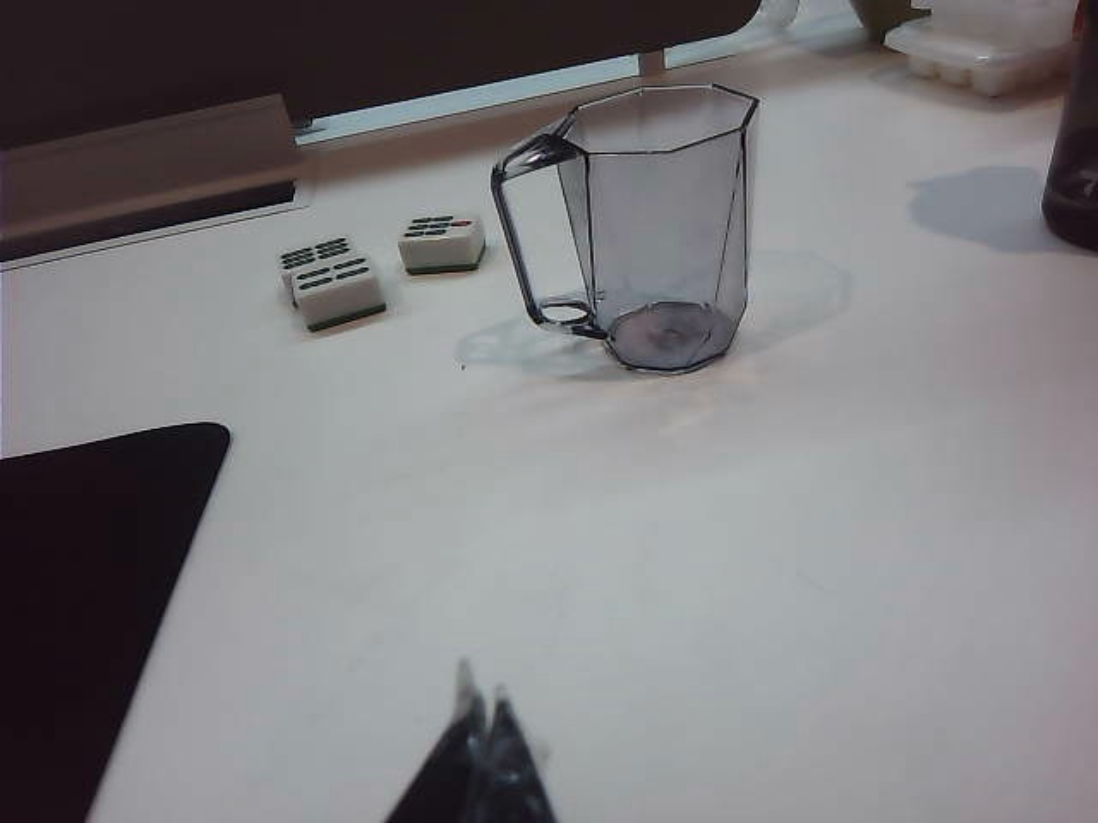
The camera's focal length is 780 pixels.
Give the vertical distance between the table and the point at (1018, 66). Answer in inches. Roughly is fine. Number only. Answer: 1
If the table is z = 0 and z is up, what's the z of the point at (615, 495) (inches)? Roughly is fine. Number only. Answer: 0
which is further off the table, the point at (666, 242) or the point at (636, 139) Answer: point at (636, 139)
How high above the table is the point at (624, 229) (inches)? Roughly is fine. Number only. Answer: 3
